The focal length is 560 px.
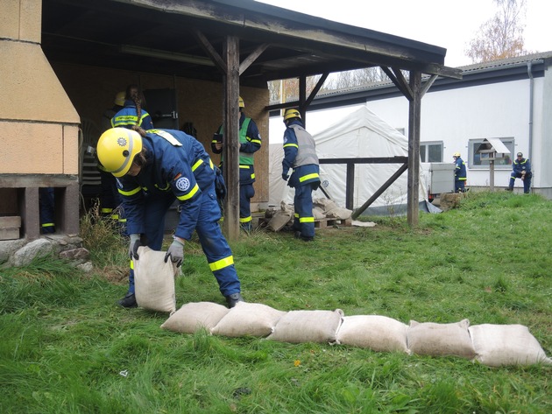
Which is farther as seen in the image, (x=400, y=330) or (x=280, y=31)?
(x=280, y=31)

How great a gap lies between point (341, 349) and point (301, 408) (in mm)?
847

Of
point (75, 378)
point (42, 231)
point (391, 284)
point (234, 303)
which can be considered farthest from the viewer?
point (42, 231)

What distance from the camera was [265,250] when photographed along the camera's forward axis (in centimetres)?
762

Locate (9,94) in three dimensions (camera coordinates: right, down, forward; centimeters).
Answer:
(-257, -108, 534)

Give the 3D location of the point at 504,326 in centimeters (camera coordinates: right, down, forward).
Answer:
(144, 76, 351)

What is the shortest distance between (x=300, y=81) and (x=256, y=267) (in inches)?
239

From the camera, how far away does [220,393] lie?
296cm

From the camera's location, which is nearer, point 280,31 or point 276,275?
point 276,275

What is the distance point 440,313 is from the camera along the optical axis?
4.51 m

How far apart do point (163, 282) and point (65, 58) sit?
6.22 metres

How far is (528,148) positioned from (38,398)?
19.7 m

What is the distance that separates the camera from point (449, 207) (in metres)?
15.5

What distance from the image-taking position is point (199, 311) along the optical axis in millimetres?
4109

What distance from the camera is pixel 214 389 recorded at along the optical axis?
118 inches

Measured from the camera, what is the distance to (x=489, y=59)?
38906 mm

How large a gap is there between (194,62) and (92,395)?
7498mm

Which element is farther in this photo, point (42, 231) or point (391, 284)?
point (42, 231)

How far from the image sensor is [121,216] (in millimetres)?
7410

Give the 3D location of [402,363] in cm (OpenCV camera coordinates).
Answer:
(75, 93, 328)

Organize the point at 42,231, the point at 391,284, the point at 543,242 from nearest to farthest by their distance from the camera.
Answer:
the point at 391,284 → the point at 42,231 → the point at 543,242

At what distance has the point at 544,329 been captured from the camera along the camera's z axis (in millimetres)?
4152

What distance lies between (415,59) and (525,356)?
7319mm
